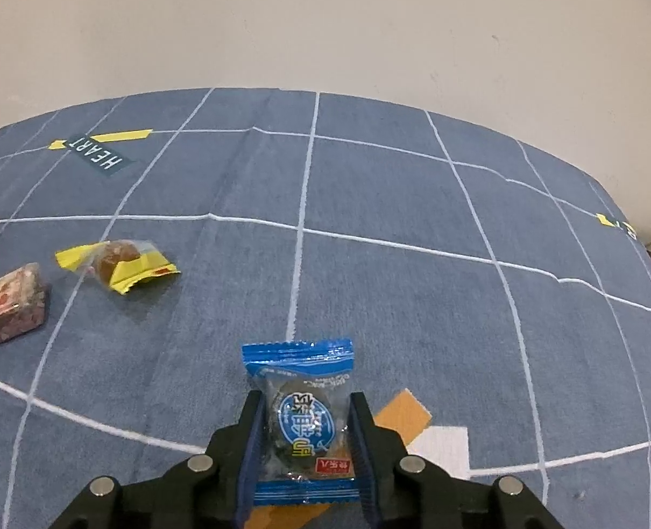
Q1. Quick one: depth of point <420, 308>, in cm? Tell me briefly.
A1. It's 16.6 cm away.

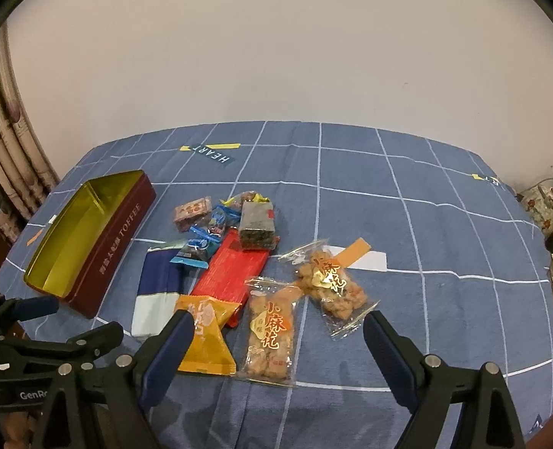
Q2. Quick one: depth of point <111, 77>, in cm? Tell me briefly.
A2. It's 45.5 cm away.

